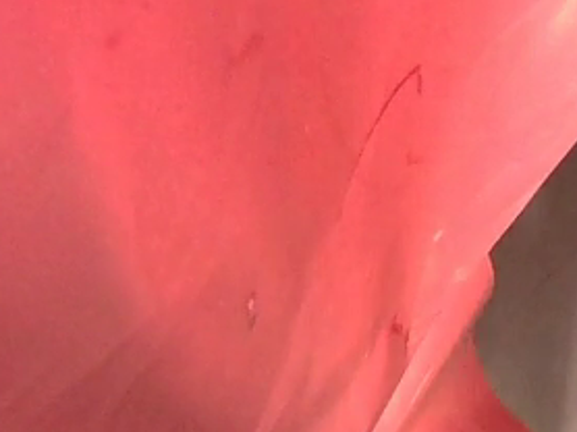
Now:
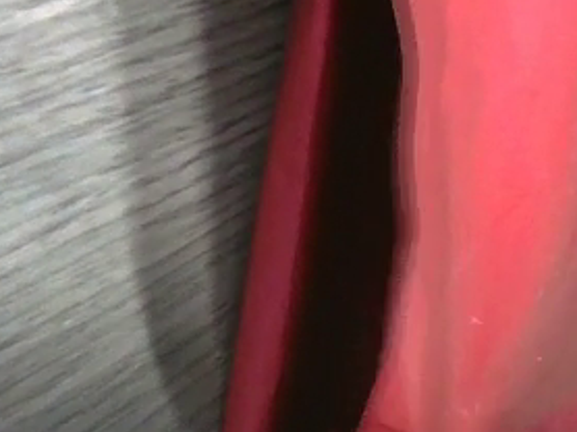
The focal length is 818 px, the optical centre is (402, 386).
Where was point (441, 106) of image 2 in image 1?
out of view
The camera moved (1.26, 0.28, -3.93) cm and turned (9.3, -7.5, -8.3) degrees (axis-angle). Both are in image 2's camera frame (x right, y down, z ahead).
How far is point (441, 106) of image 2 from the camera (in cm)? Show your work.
In image 1: out of view, so can't triangulate
Depth by eye ≈ 13.4 cm
